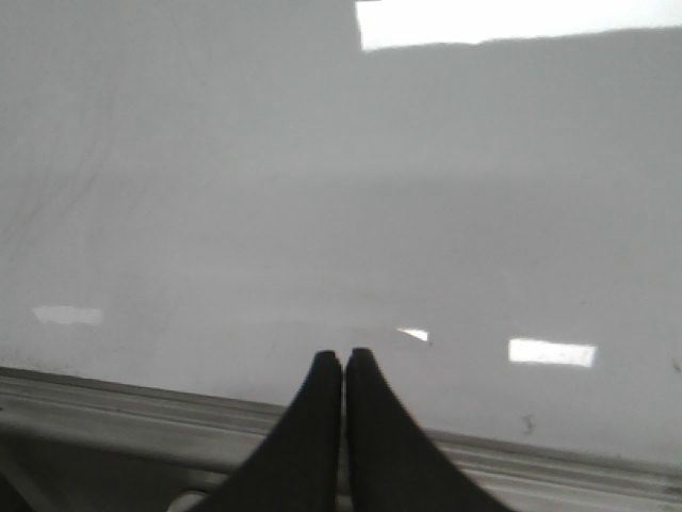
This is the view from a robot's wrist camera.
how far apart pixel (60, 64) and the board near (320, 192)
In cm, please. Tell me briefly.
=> A string stretched from pixel (60, 64) to the board near (320, 192) would measure 10.5 centimeters.
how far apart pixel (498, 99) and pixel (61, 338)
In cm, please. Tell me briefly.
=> A string stretched from pixel (498, 99) to pixel (61, 338) would measure 15.9 centimeters.
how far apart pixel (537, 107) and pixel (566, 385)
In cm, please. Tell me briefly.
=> A string stretched from pixel (537, 107) to pixel (566, 385) would measure 8.2 centimeters.
